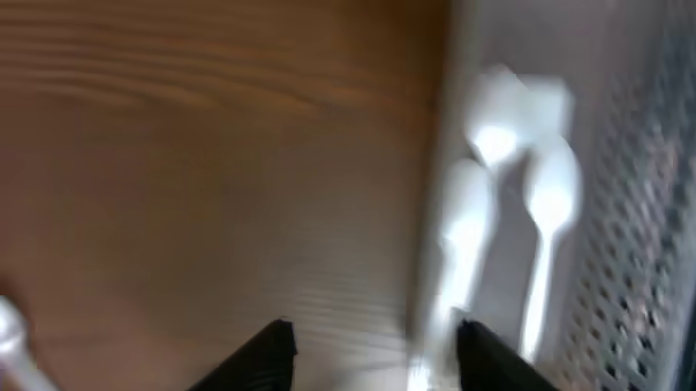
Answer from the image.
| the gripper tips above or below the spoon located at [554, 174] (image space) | below |
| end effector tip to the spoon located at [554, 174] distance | 221 millimetres |
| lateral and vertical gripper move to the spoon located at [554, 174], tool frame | 130 millimetres right, then 23 millimetres down |
